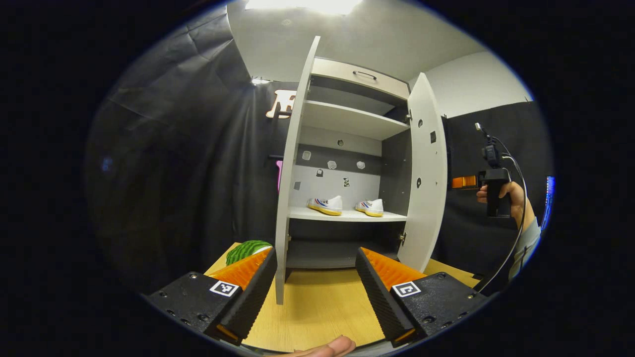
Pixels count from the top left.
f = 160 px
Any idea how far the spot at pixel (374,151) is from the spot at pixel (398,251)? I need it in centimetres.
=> 55.1 cm
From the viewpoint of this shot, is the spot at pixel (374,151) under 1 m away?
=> yes
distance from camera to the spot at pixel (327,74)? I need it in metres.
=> 0.506 m
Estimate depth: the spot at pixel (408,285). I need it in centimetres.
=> 6.0 cm
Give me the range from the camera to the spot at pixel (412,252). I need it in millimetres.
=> 424 mm
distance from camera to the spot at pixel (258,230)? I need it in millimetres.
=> 909 mm
